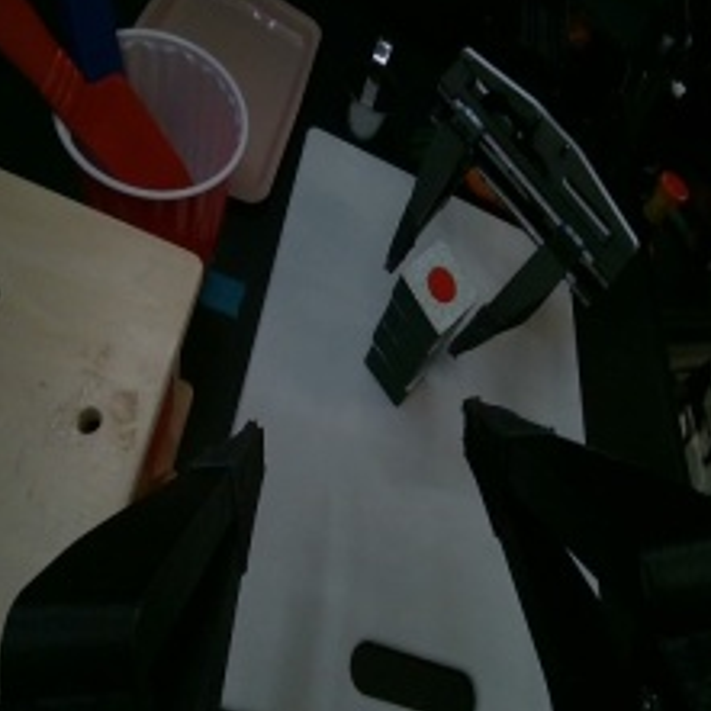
The depth of the spot at (184,429) exceeds that of the spot at (101,381) by 4.5 inches.
Along the camera's viewing axis, the spot at (390,493) is 13.5 inches out.
The distance separating the spot at (101,381) and the spot at (184,429) is roughly 4.7 inches.
Of the spot at (339,445) and the spot at (65,622), the one nearer the lens is the spot at (65,622).
The z-distance from the camera to the spot at (236,43) is 18.9 inches.
Measured point to point, the spot at (65,622) and the spot at (236,43) are 19.2 inches apart.
